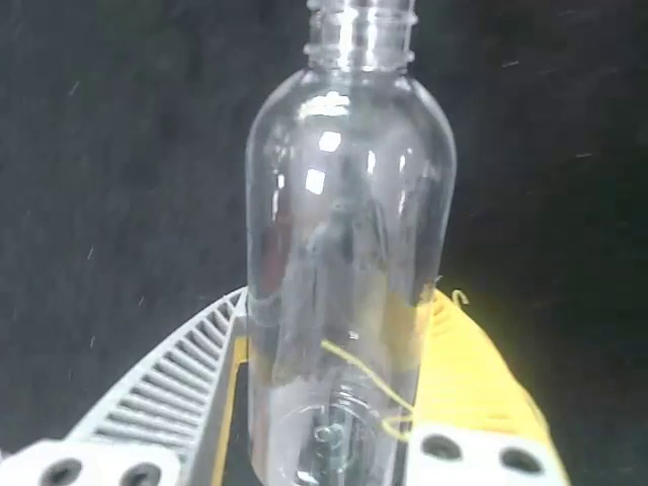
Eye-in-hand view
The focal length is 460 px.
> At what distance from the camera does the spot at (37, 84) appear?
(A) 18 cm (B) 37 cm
(A)
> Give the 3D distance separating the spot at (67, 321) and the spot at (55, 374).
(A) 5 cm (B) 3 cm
(B)
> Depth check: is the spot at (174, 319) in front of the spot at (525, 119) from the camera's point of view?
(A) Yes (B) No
(B)
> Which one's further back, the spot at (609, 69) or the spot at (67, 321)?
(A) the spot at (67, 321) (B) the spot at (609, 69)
(A)
